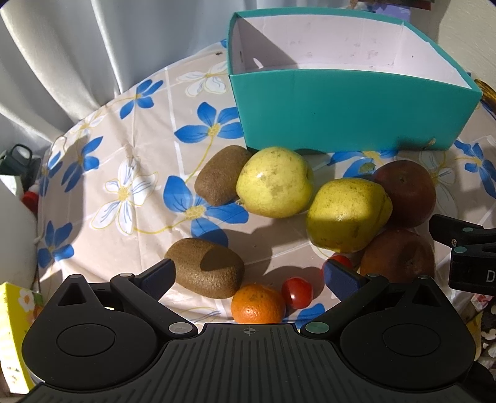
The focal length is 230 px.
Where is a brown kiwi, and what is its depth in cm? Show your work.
Position in the image: (216, 181)
Endpoints: (209, 203), (232, 145)
Size in the image = √((232 − 209)² + (203 − 145)²) = 62 px
Physical size ≈ 6.2 cm
Depth = focal length × physical size ÷ size in the image = 230 × 6.2 ÷ 62 = 23.0 cm
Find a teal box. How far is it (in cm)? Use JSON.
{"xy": [321, 80], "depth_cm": 16.0}
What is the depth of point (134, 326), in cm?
5.7
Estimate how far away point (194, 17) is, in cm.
35.4
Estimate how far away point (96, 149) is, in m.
0.317
